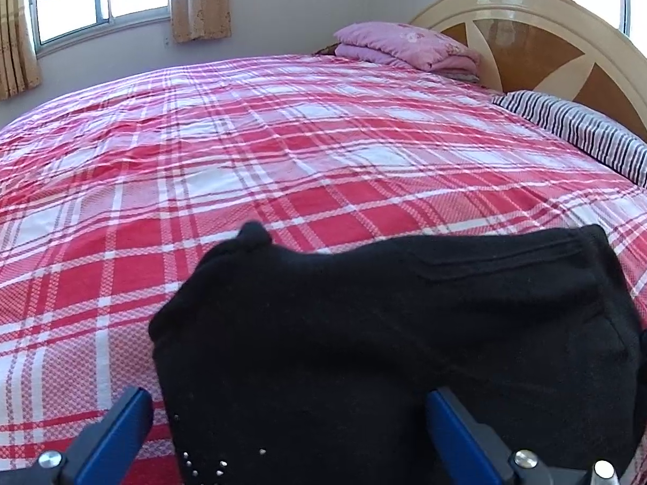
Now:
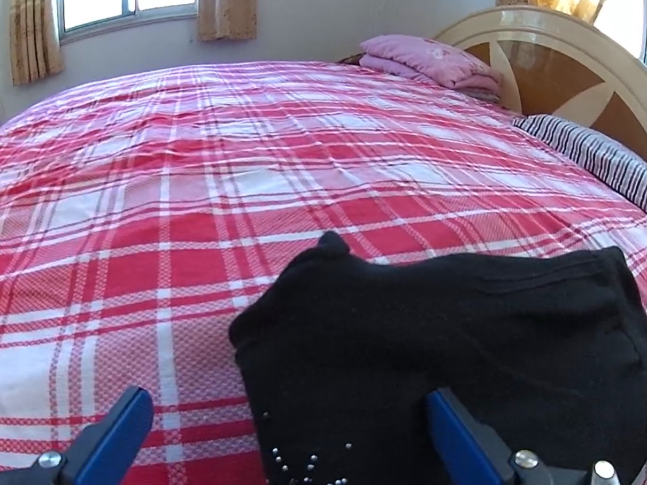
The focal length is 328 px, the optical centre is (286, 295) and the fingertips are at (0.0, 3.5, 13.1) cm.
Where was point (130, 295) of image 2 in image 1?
[75, 306]
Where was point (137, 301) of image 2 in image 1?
[81, 311]
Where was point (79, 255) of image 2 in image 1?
[35, 270]
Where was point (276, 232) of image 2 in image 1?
[219, 230]
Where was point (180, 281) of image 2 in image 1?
[120, 288]
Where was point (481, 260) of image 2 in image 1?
[436, 243]
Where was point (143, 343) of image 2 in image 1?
[83, 351]
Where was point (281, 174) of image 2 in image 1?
[233, 171]
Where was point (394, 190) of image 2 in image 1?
[349, 176]
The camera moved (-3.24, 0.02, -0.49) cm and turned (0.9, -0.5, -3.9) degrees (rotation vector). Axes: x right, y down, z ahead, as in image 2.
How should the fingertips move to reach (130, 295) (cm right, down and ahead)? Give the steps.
Same point in image 1: (75, 306)
Lens distortion: too large to triangulate
Depth by eye ≈ 16.1 cm
Right of the camera ≈ -8.3 cm
Down from the camera ≈ 0.0 cm
From the fingertips = (right, down, depth) − fingertips = (-8.3, 0.0, 16.1) − (0.0, 3.5, 13.1) = (-8.3, -3.5, 3.0) cm
Between the fingers? no
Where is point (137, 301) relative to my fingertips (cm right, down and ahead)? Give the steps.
Same point in image 1: (81, 311)
Lens distortion: too large to triangulate
Depth by eye ≈ 15.8 cm
Right of the camera ≈ -7.8 cm
Down from the camera ≈ 0.3 cm
From the fingertips = (right, down, depth) − fingertips = (-7.8, 0.3, 15.8) − (0.0, 3.5, 13.1) = (-7.8, -3.2, 2.7) cm
Between the fingers? no
